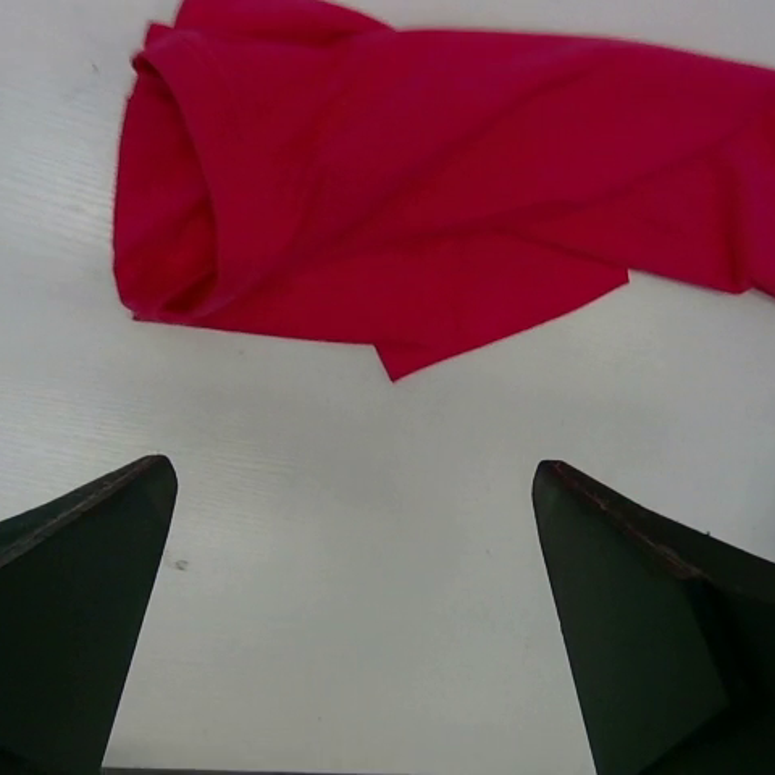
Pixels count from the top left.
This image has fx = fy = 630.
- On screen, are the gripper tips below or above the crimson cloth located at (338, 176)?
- Below
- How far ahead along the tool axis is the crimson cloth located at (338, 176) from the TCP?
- 21.8 centimetres
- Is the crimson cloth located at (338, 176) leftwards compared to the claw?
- Yes
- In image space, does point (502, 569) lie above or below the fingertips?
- Below
